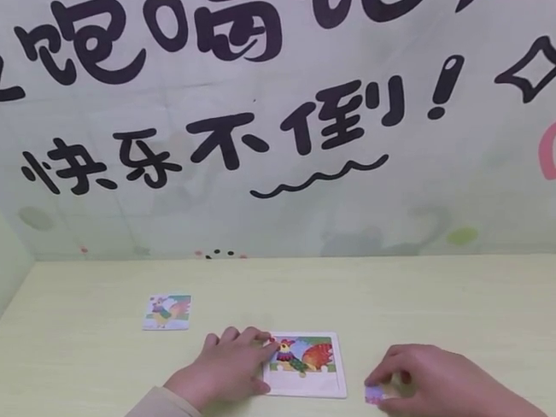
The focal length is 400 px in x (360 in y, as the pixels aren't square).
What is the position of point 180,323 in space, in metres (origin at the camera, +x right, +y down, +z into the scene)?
(-0.157, 0.206, 0.615)

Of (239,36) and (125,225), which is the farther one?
(125,225)

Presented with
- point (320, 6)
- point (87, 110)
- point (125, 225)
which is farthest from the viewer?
point (125, 225)

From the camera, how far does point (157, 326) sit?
2.004ft

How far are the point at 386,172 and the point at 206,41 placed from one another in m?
0.322

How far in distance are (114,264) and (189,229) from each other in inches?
7.25

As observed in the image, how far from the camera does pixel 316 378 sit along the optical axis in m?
0.542

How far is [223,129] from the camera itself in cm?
54.3

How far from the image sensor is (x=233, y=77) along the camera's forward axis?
493mm

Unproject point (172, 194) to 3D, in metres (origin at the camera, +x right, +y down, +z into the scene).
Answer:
(-0.168, -0.026, 0.619)

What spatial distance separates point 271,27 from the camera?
1.501ft

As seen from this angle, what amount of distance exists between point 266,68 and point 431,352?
16.22 inches

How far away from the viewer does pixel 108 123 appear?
52.2cm

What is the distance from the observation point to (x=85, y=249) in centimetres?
70.8

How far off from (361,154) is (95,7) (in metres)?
0.391

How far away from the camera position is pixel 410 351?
492 mm

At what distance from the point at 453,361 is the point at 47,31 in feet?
2.023

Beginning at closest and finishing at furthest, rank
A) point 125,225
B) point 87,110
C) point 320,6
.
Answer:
point 320,6 → point 87,110 → point 125,225

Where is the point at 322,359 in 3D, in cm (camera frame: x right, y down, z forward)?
(6.1, 23.5, 56.5)

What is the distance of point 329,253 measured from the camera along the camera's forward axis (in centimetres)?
74.1

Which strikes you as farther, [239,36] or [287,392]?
[287,392]

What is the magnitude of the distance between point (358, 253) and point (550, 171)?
0.284m
